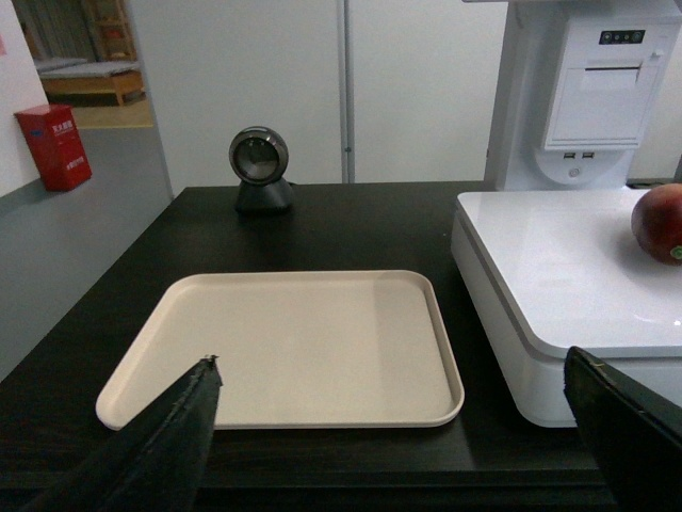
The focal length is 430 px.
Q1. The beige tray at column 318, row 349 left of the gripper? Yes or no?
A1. yes

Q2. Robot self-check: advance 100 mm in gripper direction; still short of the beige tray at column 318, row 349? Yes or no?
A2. yes

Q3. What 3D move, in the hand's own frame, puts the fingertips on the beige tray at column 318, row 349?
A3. left by 40 mm / down by 215 mm / forward by 246 mm

